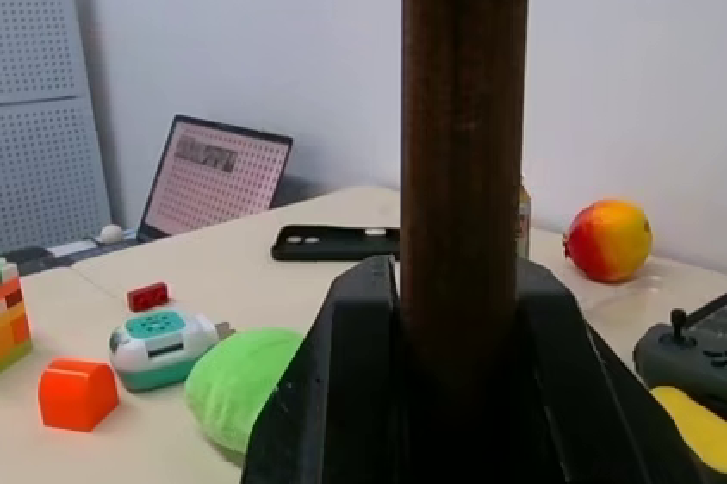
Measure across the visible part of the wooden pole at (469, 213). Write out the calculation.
Real size ≈ 1.2 cm
Edges: (402, 212), (516, 214)
Apparent size = √((516 − 402)² + (214 − 212)²) = 114 px
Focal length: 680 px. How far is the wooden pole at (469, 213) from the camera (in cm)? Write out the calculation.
Distance from the camera = focal length × real size ÷ apparent size = 680 × 1.2 ÷ 114 = 7.2 cm
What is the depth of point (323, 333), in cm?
7.0
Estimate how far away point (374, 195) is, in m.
0.858
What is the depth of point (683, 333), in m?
0.426
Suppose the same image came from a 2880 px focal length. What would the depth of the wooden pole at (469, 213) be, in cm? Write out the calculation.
Distance from the camera = focal length × real size ÷ apparent size = 2880 × 1.2 ÷ 114 = 30.3 cm
